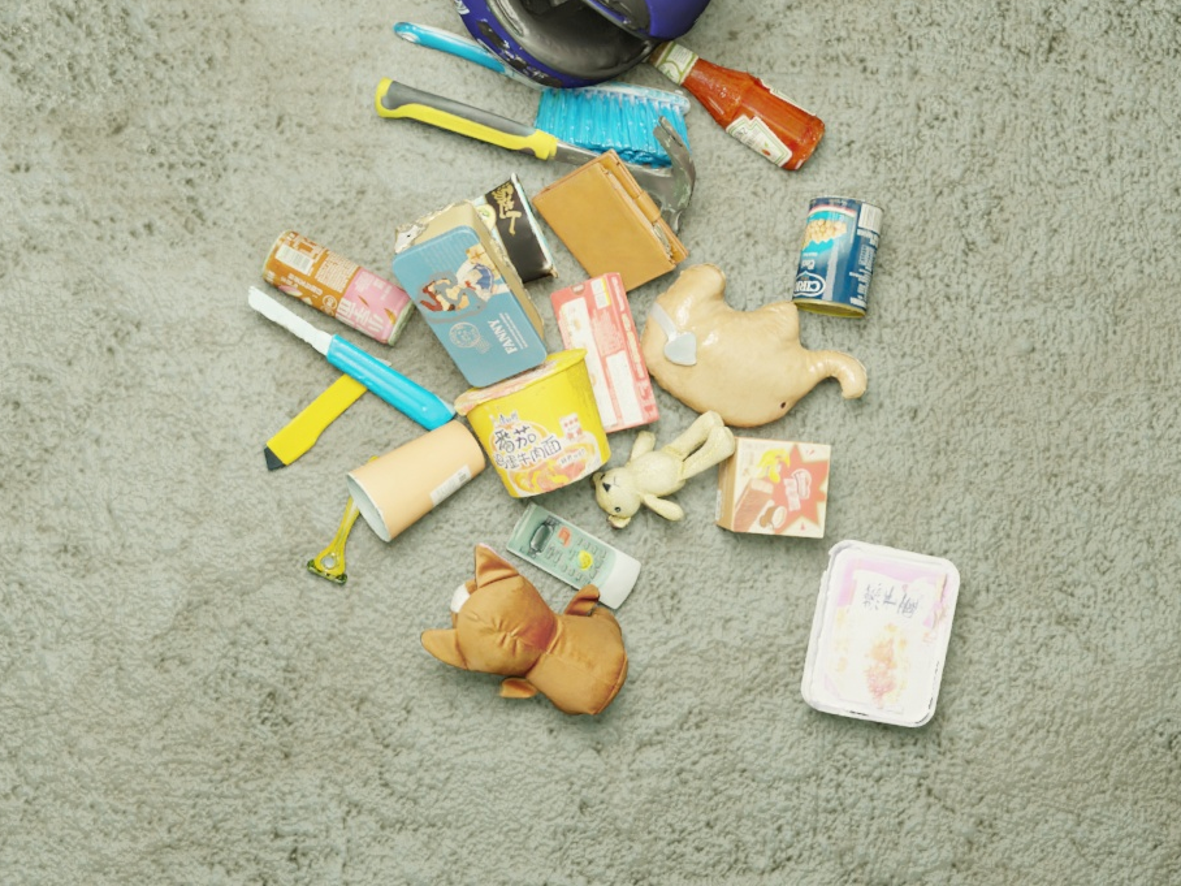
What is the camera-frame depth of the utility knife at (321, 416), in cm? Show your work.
Edges: (267, 467), (362, 384)
Actual size parallel to the image plane: about 12.8 cm
Apparent size = sqrt((362 - 267)^2 + (467 - 384)^2) = 126 px
Focal length: about 1190 px
Distance = focal length * actual size / apparent size = 1190 * 12.8 / 126 = 120.9 cm
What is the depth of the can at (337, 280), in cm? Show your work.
Edges: (269, 252), (405, 322)
Actual size parallel to the image plane: about 15.2 cm
Apparent size = sqrt((405 - 269)^2 + (322 - 252)^2) = 153 px
Distance = focal length * actual size / apparent size = 1190 * 15.2 / 153 = 118.2 cm
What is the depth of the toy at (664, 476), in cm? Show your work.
Edges: (610, 523), (721, 418)
Actual size parallel to the image plane: about 15.3 cm
Apparent size = sqrt((721 - 610)^2 + (523 - 418)^2) = 153 px
Distance = focal length * actual size / apparent size = 1190 * 15.3 / 153 = 119.0 cm
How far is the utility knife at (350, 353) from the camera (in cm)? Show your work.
Edges: (249, 288), (447, 423)
Actual size parallel to the image plane: about 23.7 cm
Apparent size = sqrt((447 - 249)^2 + (423 - 288)^2) = 240 px
Distance = focal length * actual size / apparent size = 1190 * 23.7 / 240 = 117.5 cm
